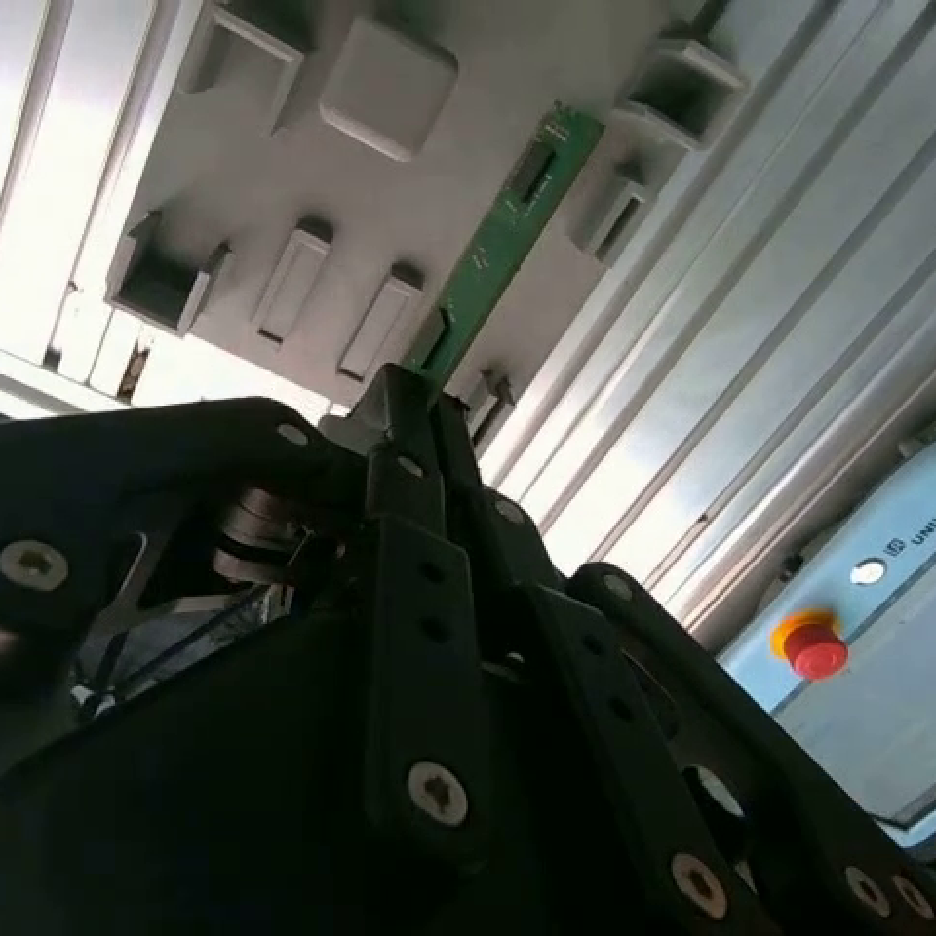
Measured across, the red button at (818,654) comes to 1.1 inches.
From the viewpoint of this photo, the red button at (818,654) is 15.9 inches away.
